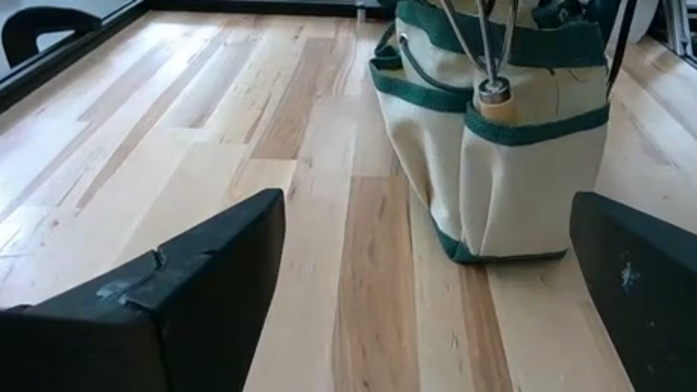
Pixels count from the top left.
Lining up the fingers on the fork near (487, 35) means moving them 3.4 cm right and 2.1 cm up.
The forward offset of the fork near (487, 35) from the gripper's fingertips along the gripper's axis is 13.6 cm.
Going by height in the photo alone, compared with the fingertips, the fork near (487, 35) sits higher.
